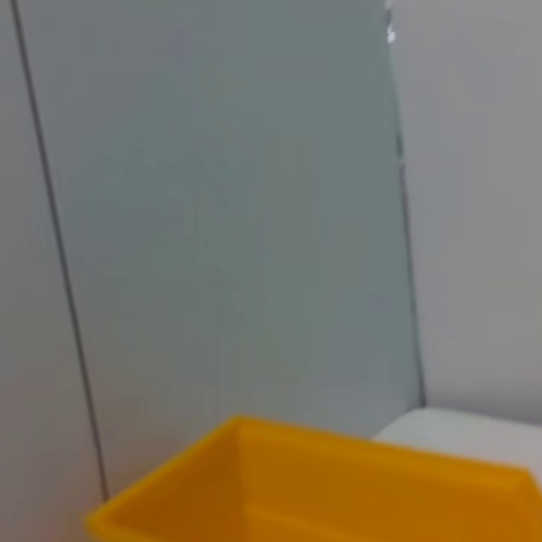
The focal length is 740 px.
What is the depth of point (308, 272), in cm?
61.9
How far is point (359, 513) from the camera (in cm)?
44.3
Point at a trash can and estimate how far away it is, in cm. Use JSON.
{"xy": [337, 497], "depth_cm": 45.1}
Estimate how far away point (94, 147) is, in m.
0.456
